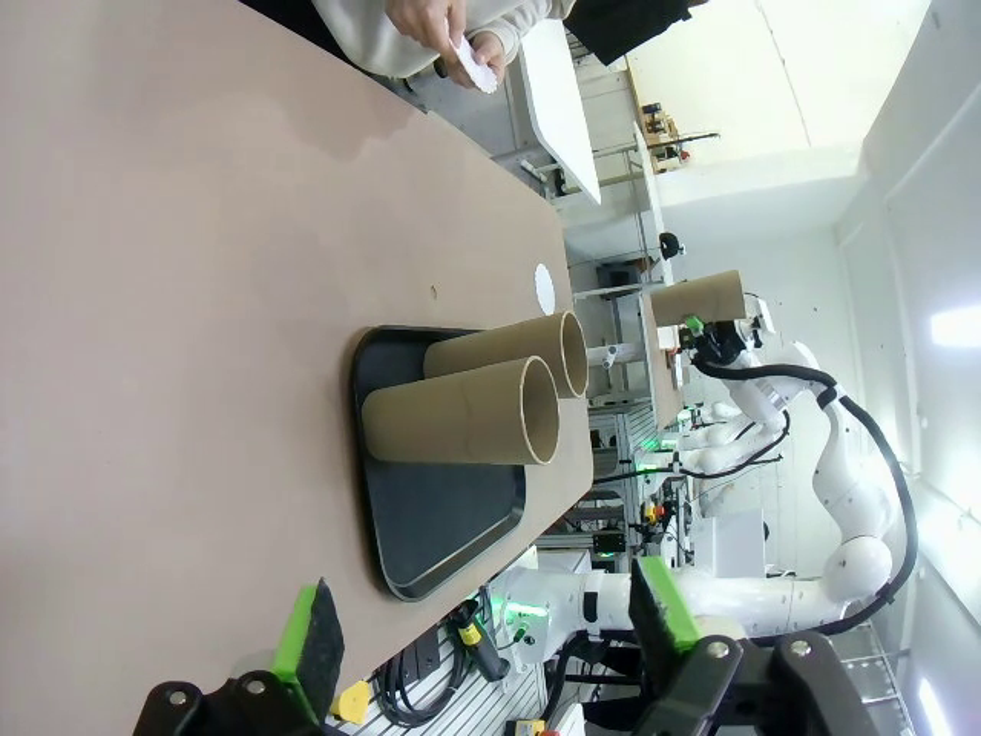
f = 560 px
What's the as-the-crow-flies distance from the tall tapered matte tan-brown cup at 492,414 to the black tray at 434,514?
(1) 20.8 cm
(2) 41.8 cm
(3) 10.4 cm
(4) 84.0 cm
1
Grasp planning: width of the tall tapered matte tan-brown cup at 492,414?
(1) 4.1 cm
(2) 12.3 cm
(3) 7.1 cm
3
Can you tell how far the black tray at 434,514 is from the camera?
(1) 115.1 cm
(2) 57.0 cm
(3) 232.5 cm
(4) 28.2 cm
2
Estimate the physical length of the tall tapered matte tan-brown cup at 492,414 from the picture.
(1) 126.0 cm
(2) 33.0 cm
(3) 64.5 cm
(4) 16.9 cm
4
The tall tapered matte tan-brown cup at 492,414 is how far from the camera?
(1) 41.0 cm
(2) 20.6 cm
1
